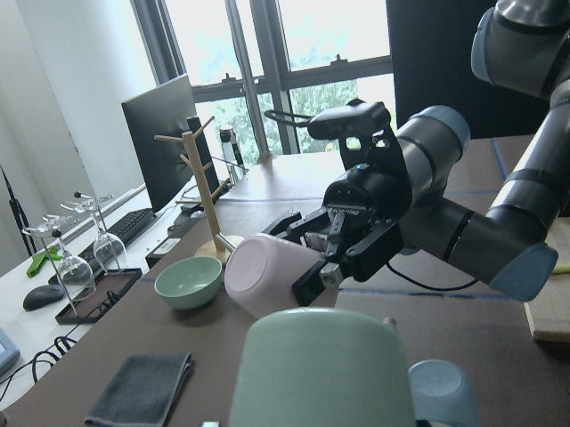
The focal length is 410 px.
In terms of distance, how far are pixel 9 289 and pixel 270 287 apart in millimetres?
1245

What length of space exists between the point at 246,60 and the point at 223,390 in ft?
3.793

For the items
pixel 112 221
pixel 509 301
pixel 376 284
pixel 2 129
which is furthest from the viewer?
pixel 2 129

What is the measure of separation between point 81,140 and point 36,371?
1.832m

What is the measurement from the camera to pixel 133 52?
280.5 centimetres

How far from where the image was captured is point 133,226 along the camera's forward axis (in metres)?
1.418

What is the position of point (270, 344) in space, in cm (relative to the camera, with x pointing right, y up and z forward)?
(-0.5, -4.3, 13.7)

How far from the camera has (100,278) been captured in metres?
1.165

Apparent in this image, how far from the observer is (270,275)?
1.076ft

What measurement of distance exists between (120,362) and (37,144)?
2102 mm

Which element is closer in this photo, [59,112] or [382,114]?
[382,114]

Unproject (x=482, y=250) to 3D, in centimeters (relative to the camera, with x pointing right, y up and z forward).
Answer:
(23.9, -4.2, 50.3)

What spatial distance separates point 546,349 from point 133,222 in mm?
1268

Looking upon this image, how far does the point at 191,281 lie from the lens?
856 millimetres

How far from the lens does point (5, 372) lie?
0.894 m

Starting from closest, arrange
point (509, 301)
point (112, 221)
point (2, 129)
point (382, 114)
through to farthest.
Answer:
point (382, 114) < point (509, 301) < point (112, 221) < point (2, 129)

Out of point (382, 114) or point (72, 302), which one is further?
point (72, 302)

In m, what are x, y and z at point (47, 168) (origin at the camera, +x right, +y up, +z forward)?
(-1.393, 0.278, 2.423)

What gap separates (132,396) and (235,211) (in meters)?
0.657

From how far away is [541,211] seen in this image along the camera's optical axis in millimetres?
487

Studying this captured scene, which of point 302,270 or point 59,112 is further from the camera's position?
point 59,112

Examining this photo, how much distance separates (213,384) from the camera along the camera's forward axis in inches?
24.57

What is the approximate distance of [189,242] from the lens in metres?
1.079
